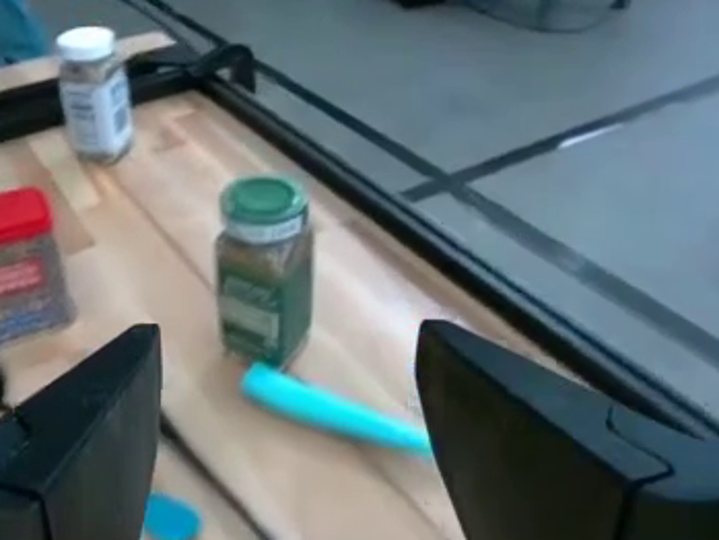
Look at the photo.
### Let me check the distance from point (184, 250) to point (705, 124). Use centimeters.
Somewhere around 258.7 cm.

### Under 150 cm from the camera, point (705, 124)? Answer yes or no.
no

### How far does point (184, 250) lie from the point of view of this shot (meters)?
It's roughly 0.471 m from the lens.

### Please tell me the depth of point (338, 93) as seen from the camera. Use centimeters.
Looks like 268.8 cm.

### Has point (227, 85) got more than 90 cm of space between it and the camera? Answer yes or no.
no

